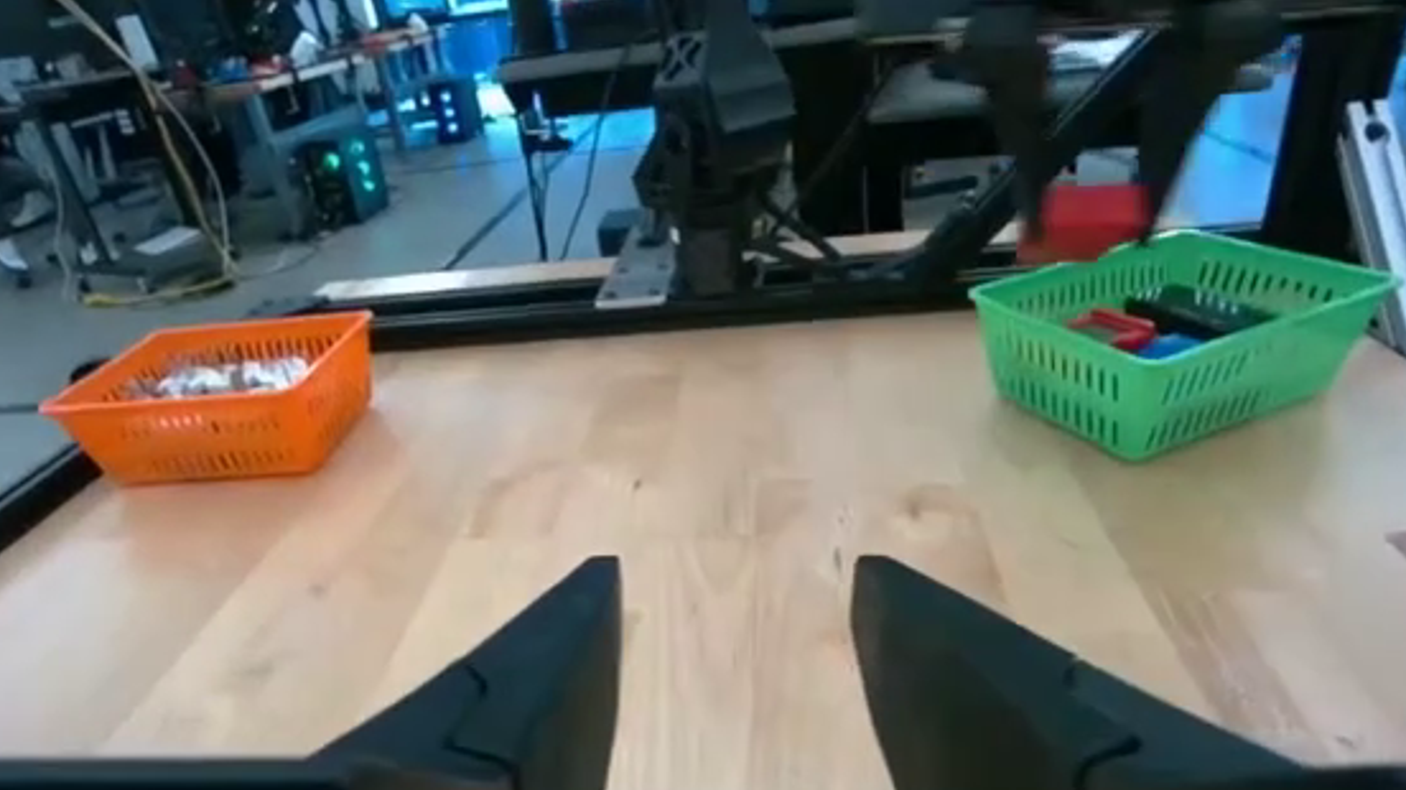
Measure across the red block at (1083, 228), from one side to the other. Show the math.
Real size ~ 2.7 cm
Opposite edges: (1083, 187), (1083, 258)
Size in the image = 258 - 187 = 71 px
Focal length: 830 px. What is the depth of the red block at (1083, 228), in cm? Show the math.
Distance = focal length * real size / size in the image = 830 * 2.7 / 71 = 31.6 cm
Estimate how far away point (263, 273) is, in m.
3.408
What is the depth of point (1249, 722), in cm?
24.4
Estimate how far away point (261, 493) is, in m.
0.445
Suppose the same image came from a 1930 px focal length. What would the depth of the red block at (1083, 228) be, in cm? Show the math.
Distance = focal length * real size / size in the image = 1930 * 2.7 / 71 = 73.4 cm
